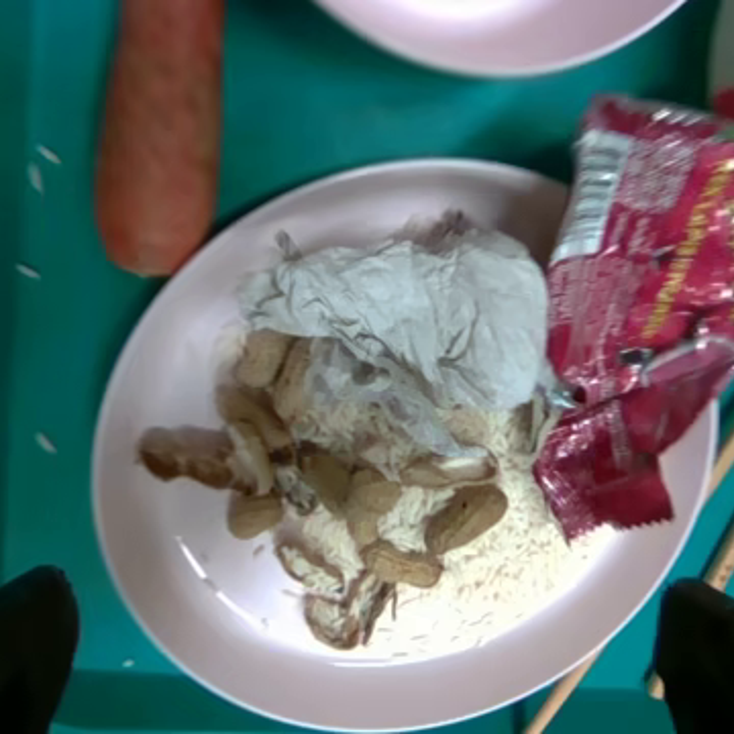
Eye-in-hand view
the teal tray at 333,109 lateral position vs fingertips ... 0.9 cm to the left
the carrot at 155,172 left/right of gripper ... left
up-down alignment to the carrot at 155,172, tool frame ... 4.6 cm up
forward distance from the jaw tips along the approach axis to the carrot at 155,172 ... 8.7 cm
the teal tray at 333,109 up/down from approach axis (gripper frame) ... 5.7 cm up
